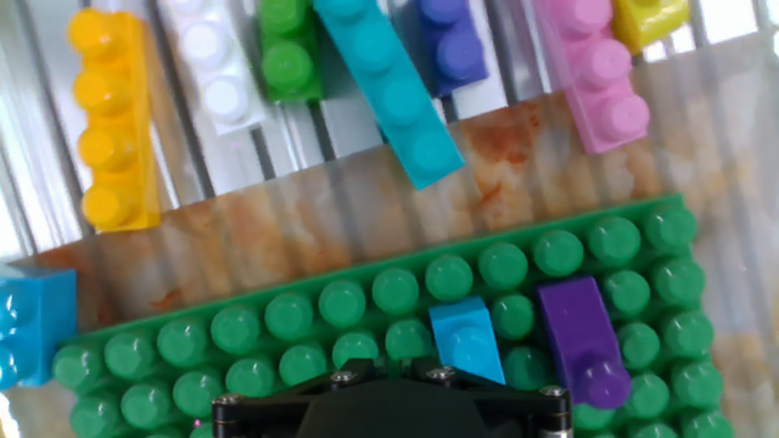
Q: To widen the gap between the green baseplate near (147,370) and the blue brick near (366,40) by moving only the green baseplate, should it be shoved right or left in the image? Answer in JSON.
A: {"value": "left"}
Q: If someone at the camera is told to take the leftmost of the two, which do they pick, the green baseplate or the pink brick near (590,56)? Answer in JSON.
A: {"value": "the green baseplate"}
Q: For a vector drawn from the pink brick near (590,56) to the blue brick near (366,40) in image coordinates, does its horizontal component point right or left? Answer in JSON.
A: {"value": "left"}
Q: Treating the picture as a map oriented with south at the top, which is further south: the blue brick near (366,40) or the green baseplate? Answer in JSON.
A: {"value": "the blue brick"}
